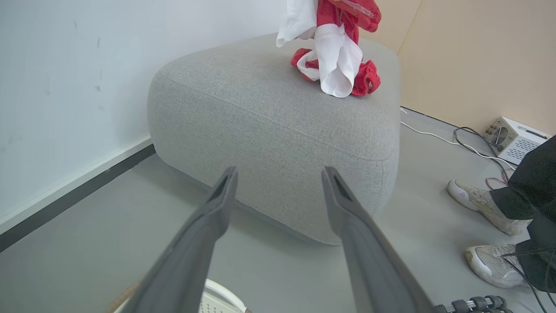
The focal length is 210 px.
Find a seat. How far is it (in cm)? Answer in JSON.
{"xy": [278, 117], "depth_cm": 38.2}
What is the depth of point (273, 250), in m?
0.53
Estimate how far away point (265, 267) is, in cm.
49.8
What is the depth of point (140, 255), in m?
0.46
